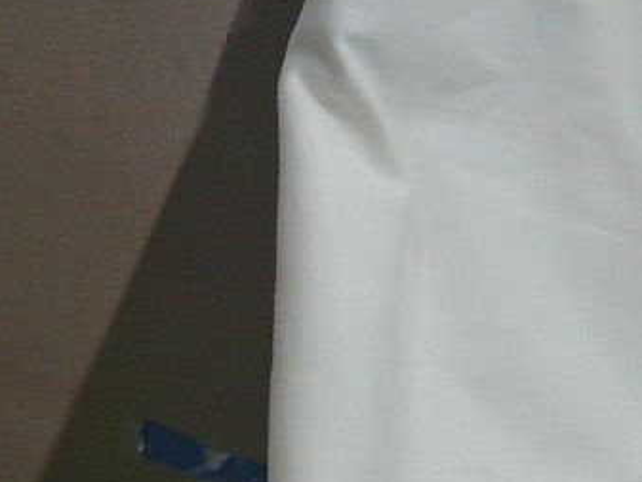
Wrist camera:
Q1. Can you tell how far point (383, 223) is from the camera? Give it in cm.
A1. 21.5 cm.

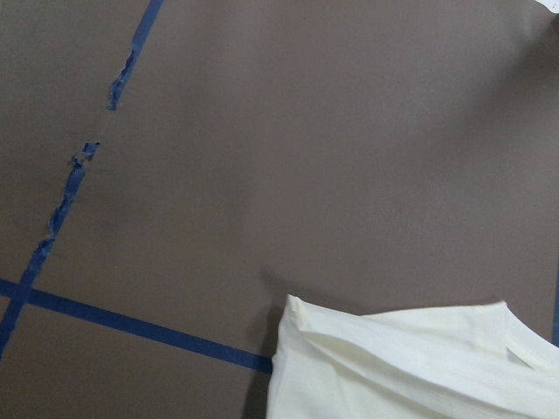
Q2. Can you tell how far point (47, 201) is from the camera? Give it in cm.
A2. 28.5 cm.

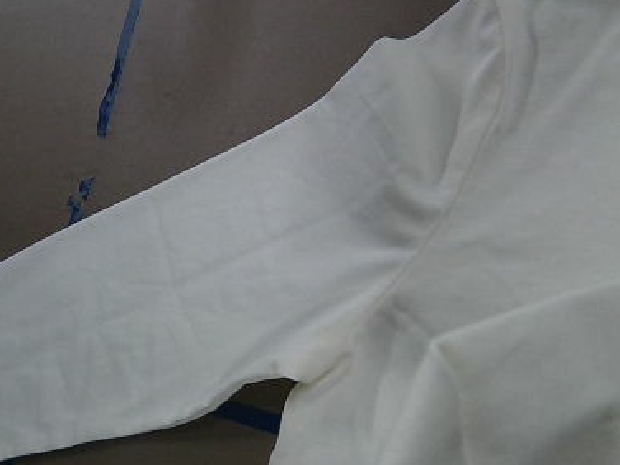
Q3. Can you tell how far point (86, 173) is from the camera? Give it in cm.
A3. 49.0 cm.

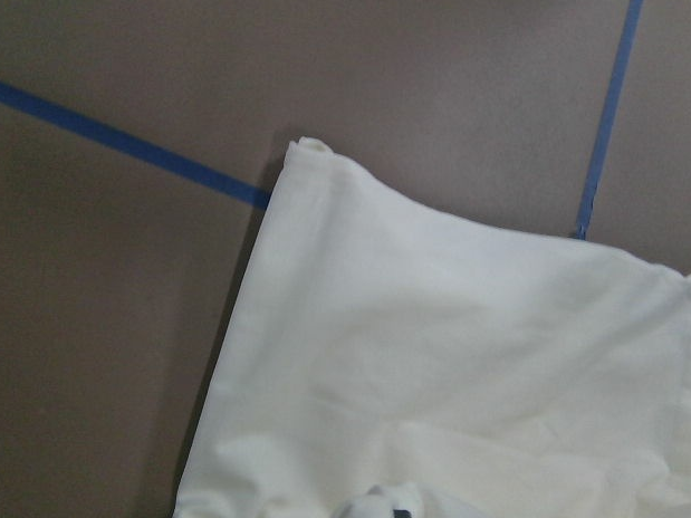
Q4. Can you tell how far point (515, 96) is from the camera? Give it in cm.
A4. 33.3 cm.

